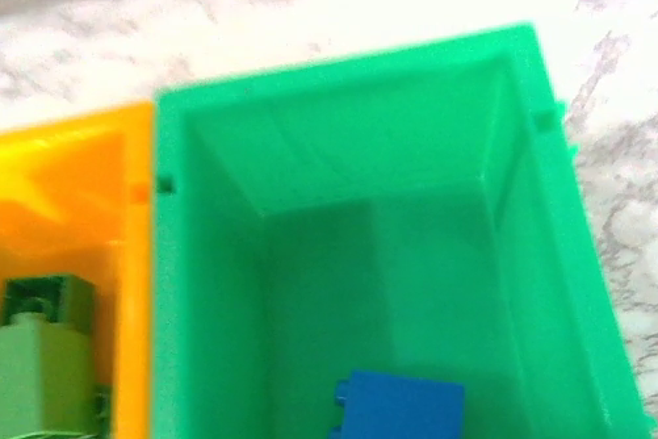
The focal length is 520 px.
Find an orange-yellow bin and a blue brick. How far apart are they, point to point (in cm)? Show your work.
Orange-yellow bin: at (43, 199), depth ~ 20.1 cm
Blue brick: at (399, 429), depth ~ 16.6 cm
Difference across the image ~ 15.7 cm
Depth difference = 20.1 - 16.6 = 3.5 cm
Distance = sqrt(difference across the image**2 + depth difference**2) = sqrt(15.7**2 + 3.5**2) = 16.1 cm
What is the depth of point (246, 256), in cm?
20.2
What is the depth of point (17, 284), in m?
0.216
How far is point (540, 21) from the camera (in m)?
0.243
